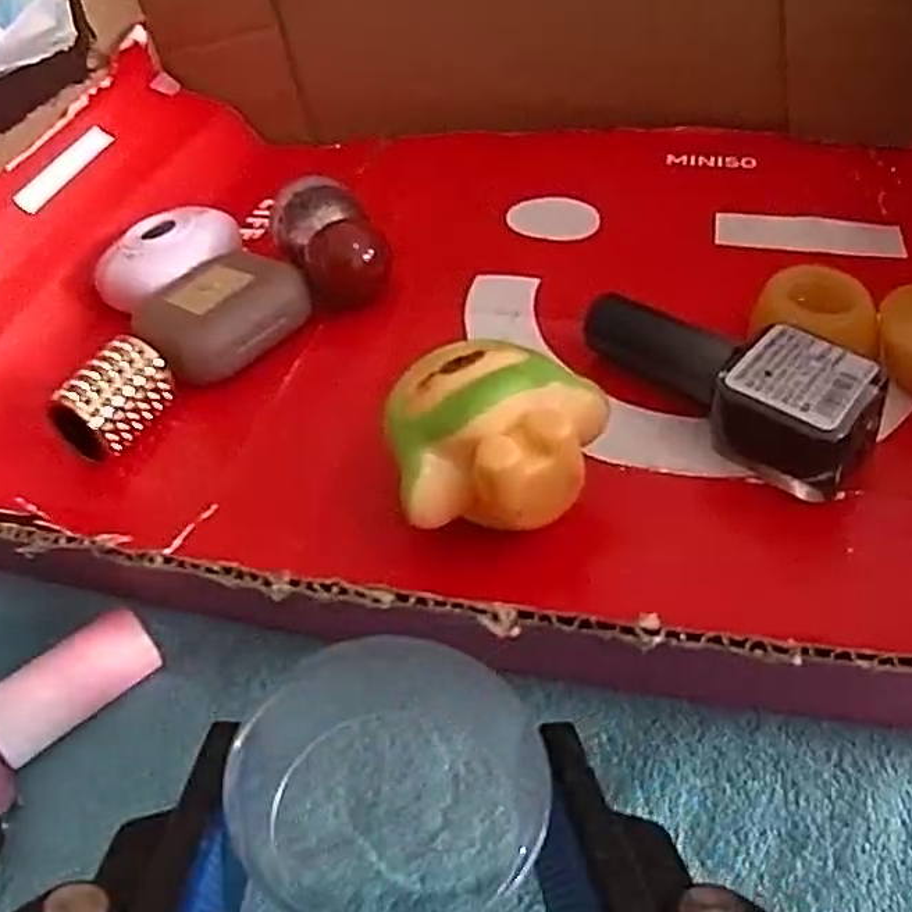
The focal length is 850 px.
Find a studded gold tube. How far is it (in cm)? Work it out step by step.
Position in the image: (117, 395)
Opposite edges: (69, 443), (158, 354)
Size in the image = √((158 - 69)² + (443 - 354)²) = 126 px
Real size ≈ 3.6 cm
Distance from the camera = focal length × real size / size in the image = 850 × 3.6 / 126 = 24.3 cm
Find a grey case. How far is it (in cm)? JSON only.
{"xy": [228, 319], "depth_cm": 23.6}
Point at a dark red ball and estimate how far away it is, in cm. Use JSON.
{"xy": [353, 263], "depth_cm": 24.2}
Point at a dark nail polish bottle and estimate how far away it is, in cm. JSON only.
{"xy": [777, 395], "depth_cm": 16.8}
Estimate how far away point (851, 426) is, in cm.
15.9
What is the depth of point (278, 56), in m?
0.336
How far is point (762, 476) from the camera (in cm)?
17.8
